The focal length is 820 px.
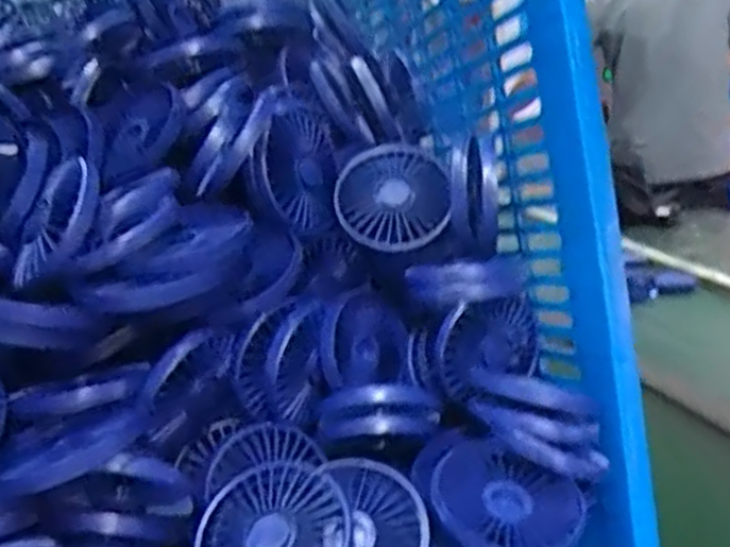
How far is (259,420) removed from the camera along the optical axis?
544mm

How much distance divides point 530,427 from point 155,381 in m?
0.23

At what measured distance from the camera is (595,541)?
50.9 centimetres

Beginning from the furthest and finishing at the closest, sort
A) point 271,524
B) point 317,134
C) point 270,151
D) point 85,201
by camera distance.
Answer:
point 317,134, point 270,151, point 85,201, point 271,524

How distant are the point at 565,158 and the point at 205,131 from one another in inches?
9.69

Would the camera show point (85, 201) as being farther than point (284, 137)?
No

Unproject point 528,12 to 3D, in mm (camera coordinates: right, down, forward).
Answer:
(105, -167, 521)

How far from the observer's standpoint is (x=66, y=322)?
459 millimetres

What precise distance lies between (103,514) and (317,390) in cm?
15.1

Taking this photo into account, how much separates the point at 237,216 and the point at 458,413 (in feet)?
0.64

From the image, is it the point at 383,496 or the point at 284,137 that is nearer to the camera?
the point at 383,496

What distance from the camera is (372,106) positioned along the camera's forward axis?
2.312ft

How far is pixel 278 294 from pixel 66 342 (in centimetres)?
12.7

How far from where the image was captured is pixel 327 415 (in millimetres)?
528

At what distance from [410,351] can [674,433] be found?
23.38 inches

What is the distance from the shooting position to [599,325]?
522 mm

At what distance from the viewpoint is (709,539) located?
0.98 m

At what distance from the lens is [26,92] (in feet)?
2.14

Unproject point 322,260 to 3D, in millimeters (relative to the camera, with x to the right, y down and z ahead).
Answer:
(-30, -9, 602)

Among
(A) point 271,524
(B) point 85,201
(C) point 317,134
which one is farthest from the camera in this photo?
(C) point 317,134

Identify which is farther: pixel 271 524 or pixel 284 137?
pixel 284 137

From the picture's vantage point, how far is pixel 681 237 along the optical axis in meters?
1.77

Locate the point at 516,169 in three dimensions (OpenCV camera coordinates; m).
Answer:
(0.106, -0.073, 0.566)
